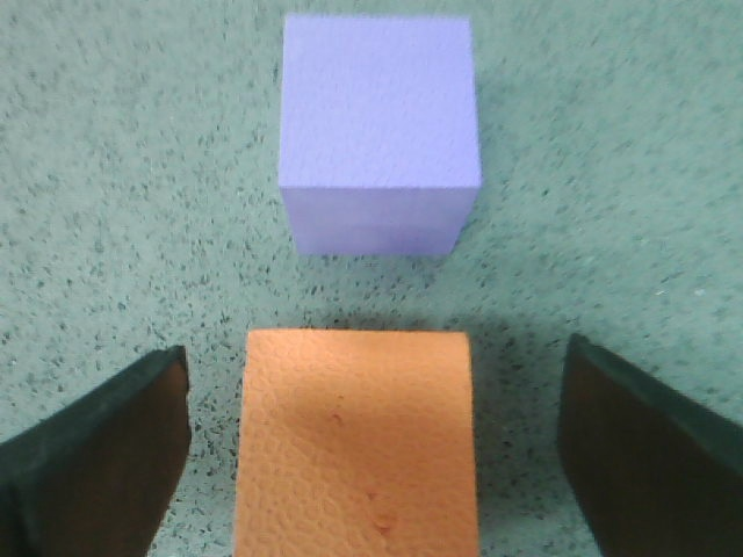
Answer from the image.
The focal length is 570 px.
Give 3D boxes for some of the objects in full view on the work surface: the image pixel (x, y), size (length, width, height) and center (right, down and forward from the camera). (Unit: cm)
- purple block: [380, 151], [6.3, 5.9, 6.2], [0.2, -4.6, 20.3] cm

